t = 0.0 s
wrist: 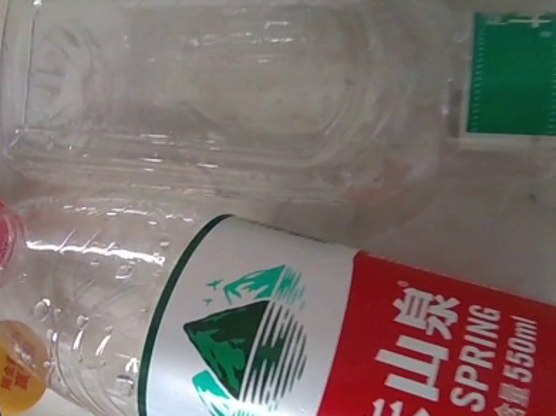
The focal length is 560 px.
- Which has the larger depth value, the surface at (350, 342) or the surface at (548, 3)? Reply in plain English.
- The surface at (548, 3) is deeper.
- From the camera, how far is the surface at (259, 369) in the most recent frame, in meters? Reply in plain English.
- Somewhere near 0.116 m.
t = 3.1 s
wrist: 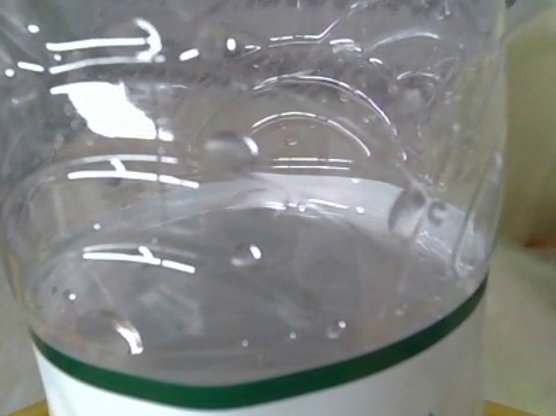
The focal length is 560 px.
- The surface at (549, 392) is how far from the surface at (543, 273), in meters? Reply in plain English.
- Roughly 0.058 m in a straight line.
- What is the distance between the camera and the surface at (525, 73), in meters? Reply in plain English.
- Roughly 0.302 m.
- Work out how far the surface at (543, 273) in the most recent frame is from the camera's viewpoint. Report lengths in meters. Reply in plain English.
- I'd estimate 0.194 m.
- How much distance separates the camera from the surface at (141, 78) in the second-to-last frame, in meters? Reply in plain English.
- Looks like 0.160 m.
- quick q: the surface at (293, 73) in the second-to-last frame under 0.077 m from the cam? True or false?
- false
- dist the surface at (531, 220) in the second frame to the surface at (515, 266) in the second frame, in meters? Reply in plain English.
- Around 0.220 m, point to point.
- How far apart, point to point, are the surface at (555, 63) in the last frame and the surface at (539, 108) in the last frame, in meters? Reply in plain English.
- 0.028 m
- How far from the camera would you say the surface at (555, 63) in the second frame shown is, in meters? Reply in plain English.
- I'd say 0.310 m.
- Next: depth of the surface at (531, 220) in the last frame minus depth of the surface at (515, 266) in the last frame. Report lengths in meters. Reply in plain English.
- About 0.198 m further away.
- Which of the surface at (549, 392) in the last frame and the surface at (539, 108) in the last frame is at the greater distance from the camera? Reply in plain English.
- The surface at (539, 108) in the last frame is further.
